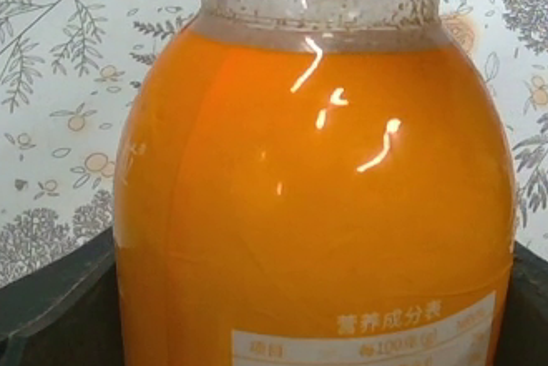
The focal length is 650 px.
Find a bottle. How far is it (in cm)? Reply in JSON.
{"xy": [318, 183], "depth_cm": 7.8}
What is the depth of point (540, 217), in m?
0.378
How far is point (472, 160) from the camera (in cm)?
8.8
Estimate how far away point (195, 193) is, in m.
0.080
